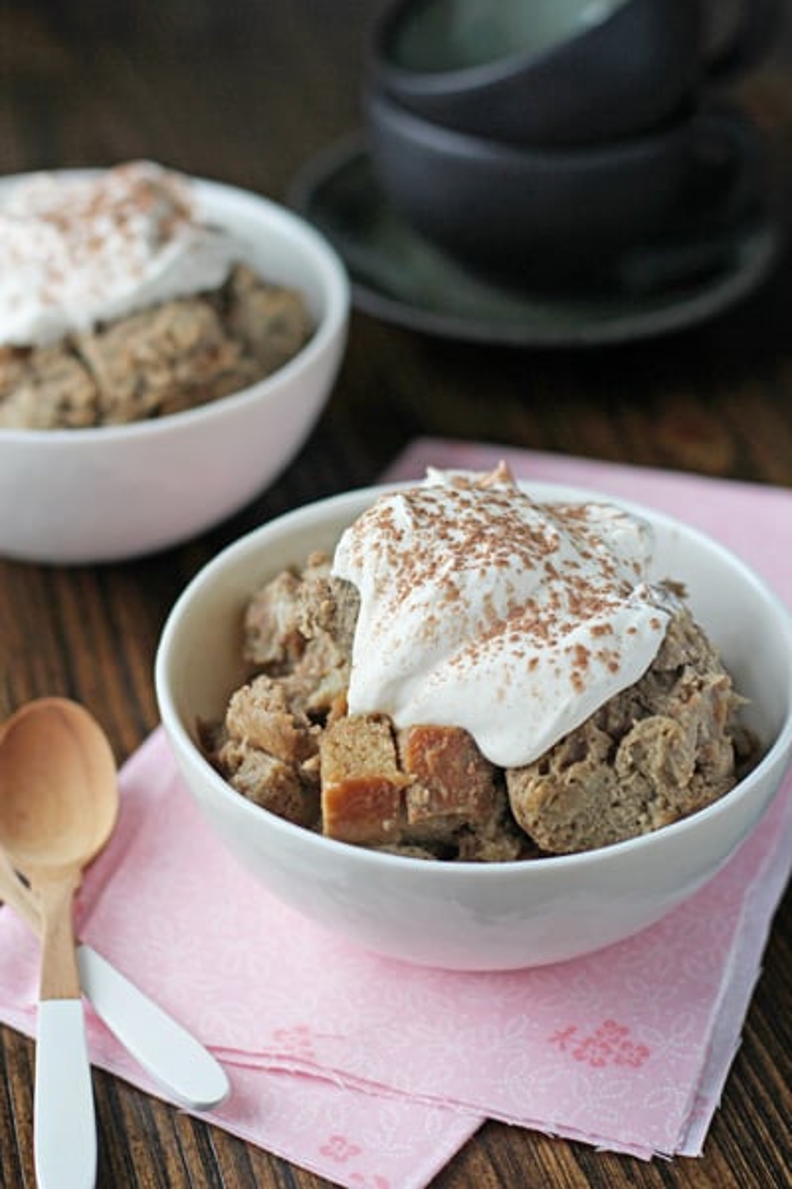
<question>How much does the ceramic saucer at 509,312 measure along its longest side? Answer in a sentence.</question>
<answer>The longest side of the ceramic saucer at 509,312 is approximately 148 mm.</answer>
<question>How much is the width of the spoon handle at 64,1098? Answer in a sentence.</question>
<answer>The true width of the spoon handle at 64,1098 is 12 mm.</answer>
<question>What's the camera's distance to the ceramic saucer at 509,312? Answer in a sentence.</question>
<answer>The depth of the ceramic saucer at 509,312 is 739 mm.</answer>
